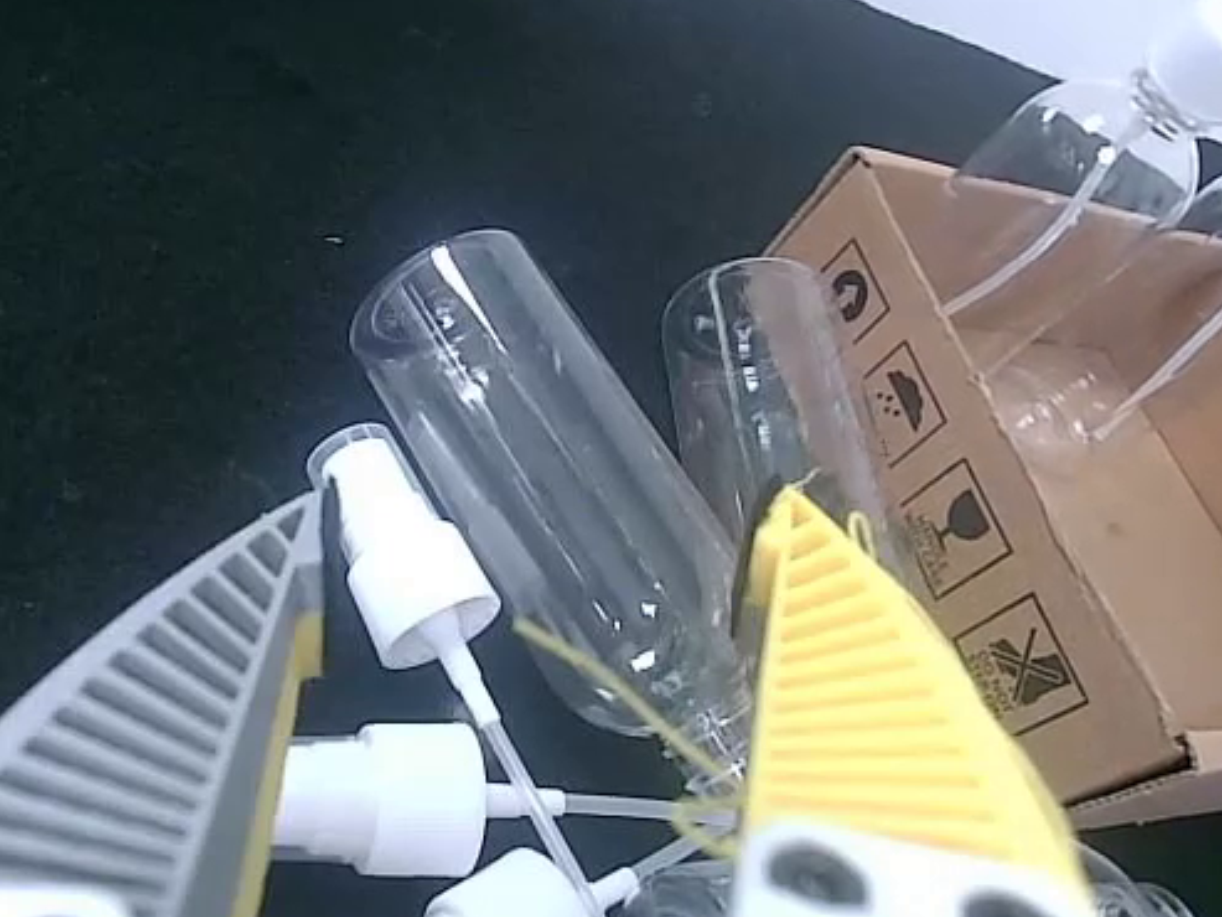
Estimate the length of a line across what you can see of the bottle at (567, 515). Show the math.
True size ≈ 4.0 cm
Edge pixels: (486, 570), (667, 449)
Apparent size = √((667 - 486)² + (570 - 449)²) = 218 px
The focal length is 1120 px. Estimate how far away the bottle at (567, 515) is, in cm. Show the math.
Distance = focal length · true size / apparent size = 1120 · 4.0 / 218 = 20.6 cm
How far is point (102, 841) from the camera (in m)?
0.085
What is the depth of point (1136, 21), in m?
0.919
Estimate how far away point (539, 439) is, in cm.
20.1
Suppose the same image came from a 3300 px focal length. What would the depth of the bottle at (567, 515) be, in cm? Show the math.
Distance = focal length · true size / apparent size = 3300 · 4.0 / 218 = 60.6 cm
